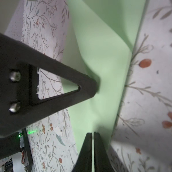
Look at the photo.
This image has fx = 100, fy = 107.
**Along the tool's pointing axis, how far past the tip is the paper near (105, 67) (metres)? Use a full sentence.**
The approach-axis offset between the TCP and the paper near (105, 67) is 0.022 m.

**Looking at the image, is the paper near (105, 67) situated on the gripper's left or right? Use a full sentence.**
Compared with the jaws, the paper near (105, 67) is off to the right.

